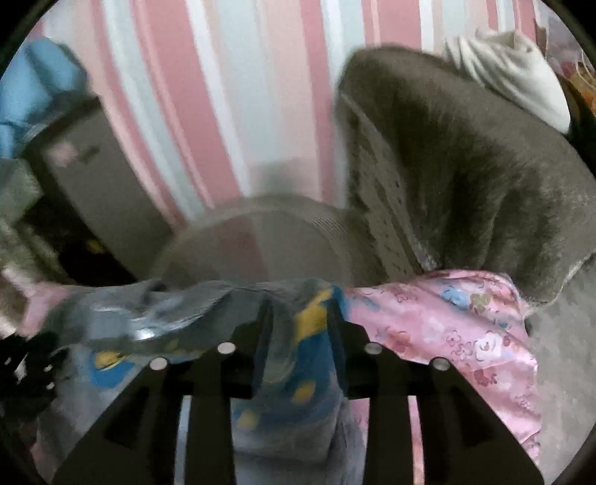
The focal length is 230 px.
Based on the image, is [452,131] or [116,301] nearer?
[452,131]

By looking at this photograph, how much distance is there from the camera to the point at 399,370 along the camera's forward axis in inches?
2.56

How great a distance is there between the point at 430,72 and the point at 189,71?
50.3cm

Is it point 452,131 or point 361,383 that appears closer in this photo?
point 361,383

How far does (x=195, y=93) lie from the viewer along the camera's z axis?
0.428 meters

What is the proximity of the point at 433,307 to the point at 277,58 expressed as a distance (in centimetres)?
54.5

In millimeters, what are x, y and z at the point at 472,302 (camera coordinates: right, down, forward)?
(179, 60, 181)

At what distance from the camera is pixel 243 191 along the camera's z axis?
0.678m

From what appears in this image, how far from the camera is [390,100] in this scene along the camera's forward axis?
243 millimetres

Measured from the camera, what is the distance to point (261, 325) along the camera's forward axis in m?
0.097

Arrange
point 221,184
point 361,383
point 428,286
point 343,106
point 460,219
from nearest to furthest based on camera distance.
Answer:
point 361,383 → point 460,219 → point 428,286 → point 343,106 → point 221,184

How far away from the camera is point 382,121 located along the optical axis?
278 millimetres

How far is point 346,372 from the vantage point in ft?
0.238

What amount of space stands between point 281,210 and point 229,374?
0.595m

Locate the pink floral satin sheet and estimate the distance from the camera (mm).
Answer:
[458,328], 167 mm

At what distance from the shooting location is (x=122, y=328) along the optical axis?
0.593 ft

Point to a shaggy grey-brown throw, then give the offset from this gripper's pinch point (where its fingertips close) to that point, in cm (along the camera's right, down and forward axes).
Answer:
(466,179), offset (14.9, -9.4, 3.0)

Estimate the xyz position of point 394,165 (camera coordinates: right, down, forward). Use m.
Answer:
(0.135, -0.112, 0.290)

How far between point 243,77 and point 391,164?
39.1 cm
